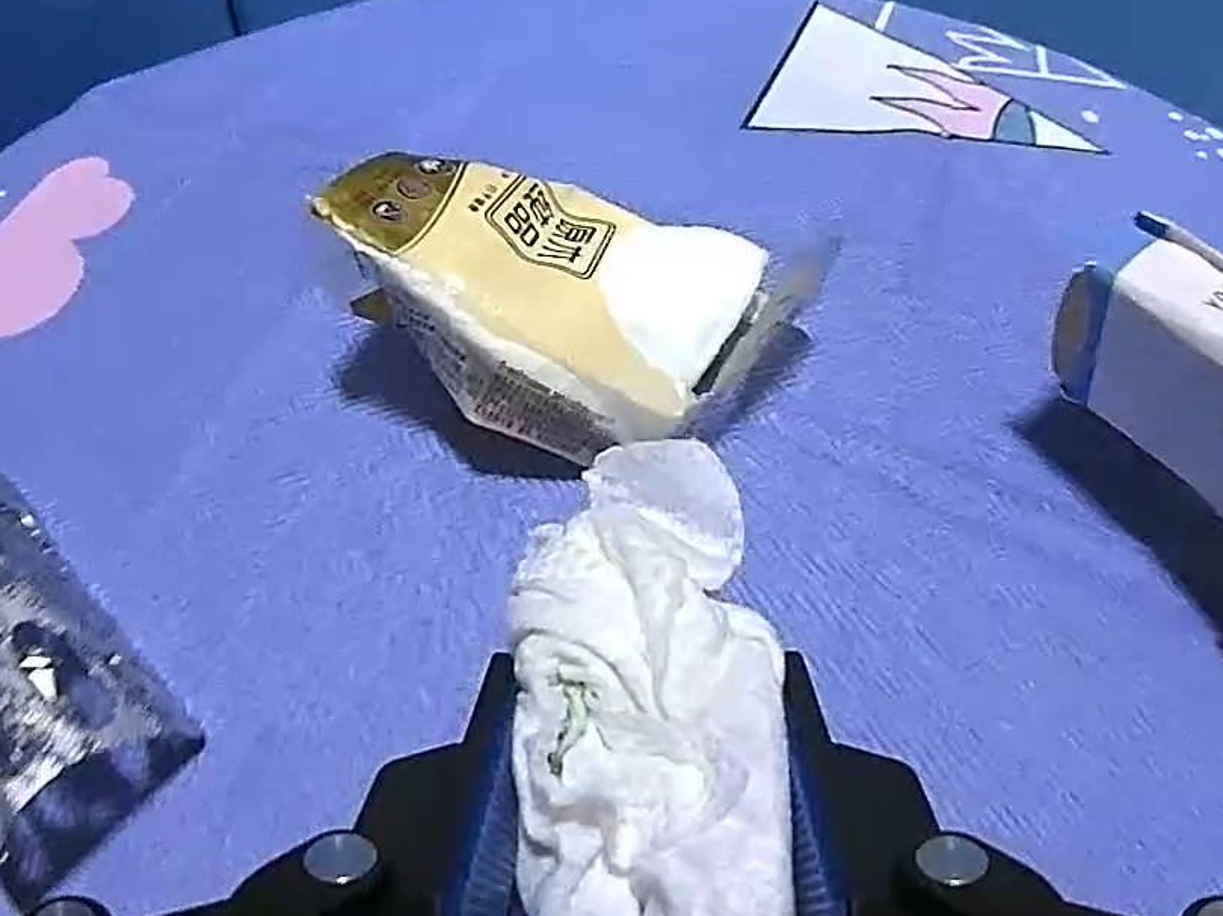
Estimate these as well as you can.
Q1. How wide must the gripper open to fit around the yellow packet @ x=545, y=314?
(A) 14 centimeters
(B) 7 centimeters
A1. B

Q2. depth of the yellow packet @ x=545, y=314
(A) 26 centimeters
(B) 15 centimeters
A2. B

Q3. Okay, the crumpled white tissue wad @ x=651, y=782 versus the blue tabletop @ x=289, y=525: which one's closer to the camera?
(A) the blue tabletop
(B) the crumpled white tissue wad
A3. B

